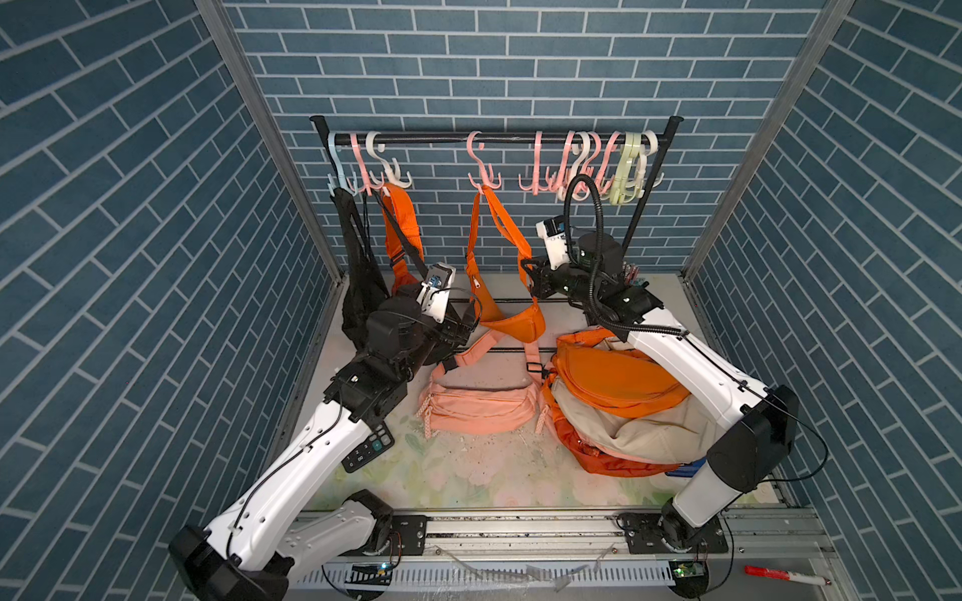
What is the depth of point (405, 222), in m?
0.758
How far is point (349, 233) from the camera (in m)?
0.735
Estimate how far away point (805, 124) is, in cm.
80.6
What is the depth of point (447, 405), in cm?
86.2
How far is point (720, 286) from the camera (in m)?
1.112
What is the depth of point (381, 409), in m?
0.478
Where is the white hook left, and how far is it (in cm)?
(389, 176), 72.6 cm
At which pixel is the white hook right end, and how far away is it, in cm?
(649, 141), 65.6 cm
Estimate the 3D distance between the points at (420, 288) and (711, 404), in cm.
48.3
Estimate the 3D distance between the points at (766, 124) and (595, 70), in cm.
44.3
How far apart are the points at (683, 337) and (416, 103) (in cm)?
76.1
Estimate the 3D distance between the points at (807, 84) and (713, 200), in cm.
32.2
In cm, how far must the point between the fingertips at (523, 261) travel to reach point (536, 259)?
5.9
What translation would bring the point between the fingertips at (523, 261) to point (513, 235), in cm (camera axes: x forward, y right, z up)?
-3.3, -2.1, 4.8
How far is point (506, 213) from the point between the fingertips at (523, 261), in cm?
10.4
